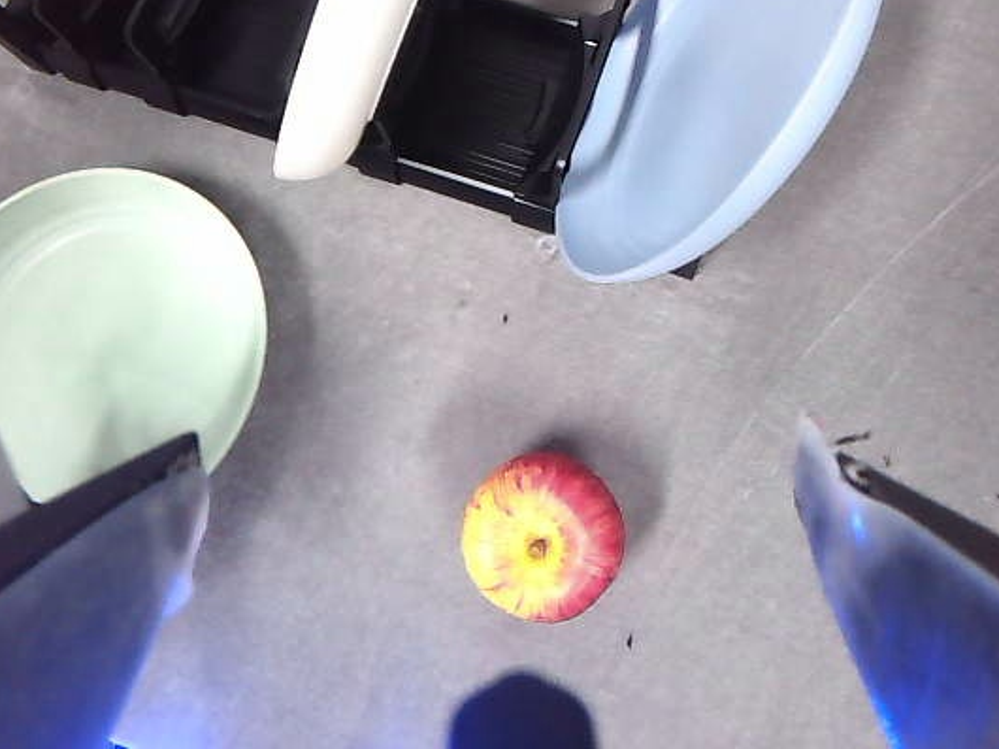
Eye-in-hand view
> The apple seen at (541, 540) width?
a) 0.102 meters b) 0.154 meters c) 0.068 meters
c)
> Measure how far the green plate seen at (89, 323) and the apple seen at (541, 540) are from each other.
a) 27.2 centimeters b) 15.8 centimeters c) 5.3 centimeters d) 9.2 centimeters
a)
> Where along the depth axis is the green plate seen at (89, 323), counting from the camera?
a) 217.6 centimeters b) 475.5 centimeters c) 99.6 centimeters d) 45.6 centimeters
d)
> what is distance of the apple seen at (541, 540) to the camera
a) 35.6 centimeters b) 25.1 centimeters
a)
